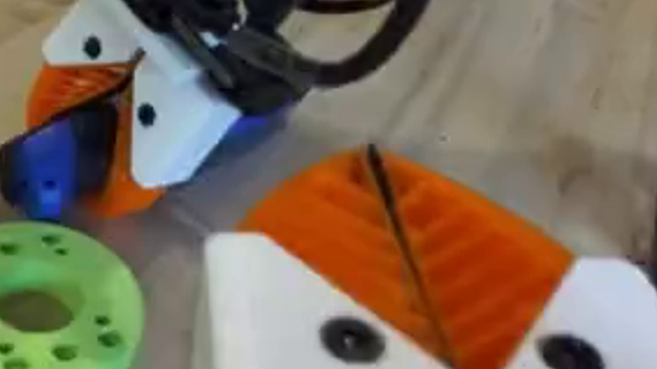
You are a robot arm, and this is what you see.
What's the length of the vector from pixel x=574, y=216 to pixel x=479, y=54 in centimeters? roughly 16.7 centimeters
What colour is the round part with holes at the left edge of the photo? The round part is light green.
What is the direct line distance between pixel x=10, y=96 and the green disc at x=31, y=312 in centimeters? The distance is about 15.2 centimeters.
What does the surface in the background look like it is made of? It looks like pale wood with a visible grain.
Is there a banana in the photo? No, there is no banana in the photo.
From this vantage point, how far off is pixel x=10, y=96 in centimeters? I'd estimate 43.5 centimeters.
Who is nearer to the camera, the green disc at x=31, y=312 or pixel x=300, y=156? The green disc at x=31, y=312, by the look of it.
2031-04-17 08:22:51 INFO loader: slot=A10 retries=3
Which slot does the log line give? The log line gives slot A10.
